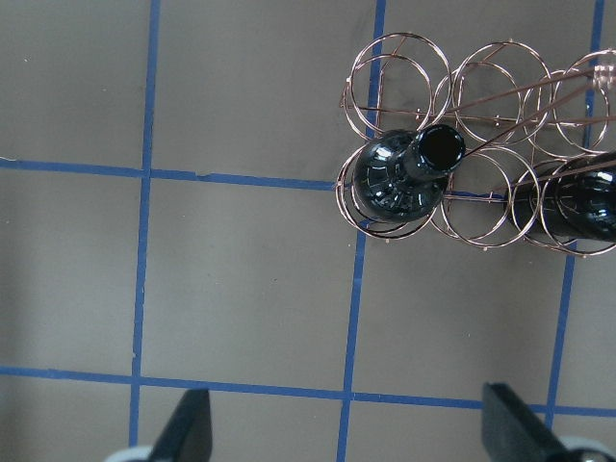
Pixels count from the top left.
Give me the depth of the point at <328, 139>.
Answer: Approximately 49.1 cm
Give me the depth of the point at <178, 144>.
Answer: Approximately 49.1 cm
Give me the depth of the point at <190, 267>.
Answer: Approximately 50.3 cm
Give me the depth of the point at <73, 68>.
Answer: Approximately 48.4 cm
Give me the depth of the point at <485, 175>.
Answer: Approximately 49.5 cm
